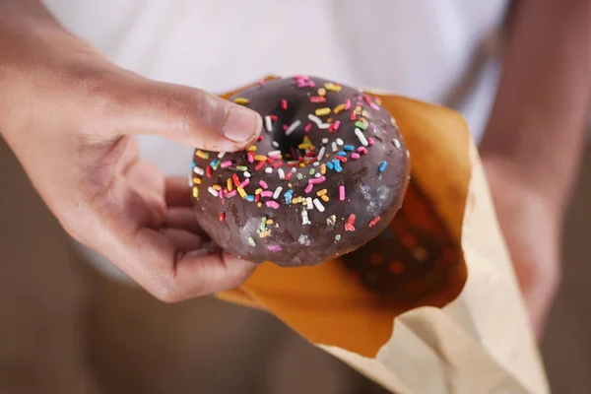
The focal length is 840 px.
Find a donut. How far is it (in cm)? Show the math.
Location: (303, 174)
Edges: (203, 228), (396, 125)
Size in the image = √((396 − 203)² + (228 − 125)²) = 219 px
True size ≈ 8.0 cm
Depth = focal length × true size / size in the image = 840 × 8.0 / 219 = 30.7 cm
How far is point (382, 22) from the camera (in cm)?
39.1
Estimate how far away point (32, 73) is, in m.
0.31
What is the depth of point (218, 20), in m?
0.38
